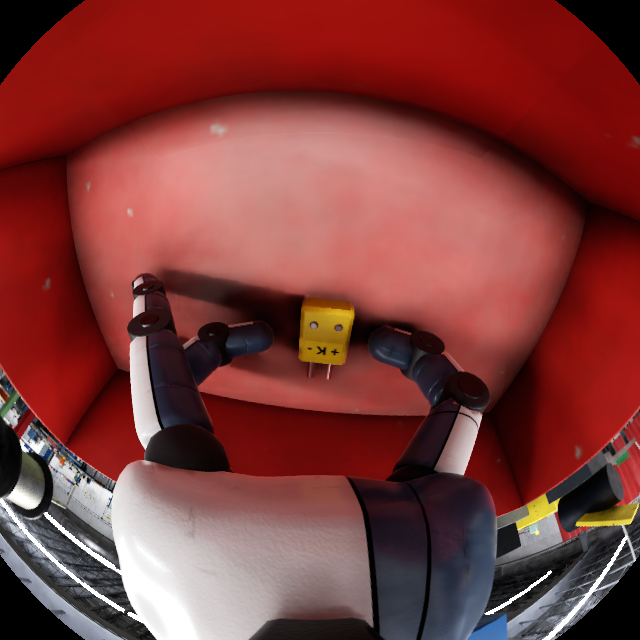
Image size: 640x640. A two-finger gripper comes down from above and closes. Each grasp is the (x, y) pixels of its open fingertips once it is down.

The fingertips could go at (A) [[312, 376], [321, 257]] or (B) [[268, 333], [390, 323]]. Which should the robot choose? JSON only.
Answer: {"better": "A", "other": "blocked"}

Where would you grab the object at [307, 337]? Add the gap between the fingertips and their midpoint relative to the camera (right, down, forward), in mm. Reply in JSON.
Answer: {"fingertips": [[322, 377], [329, 258]], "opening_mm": 76, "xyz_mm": [3, 4, 127]}

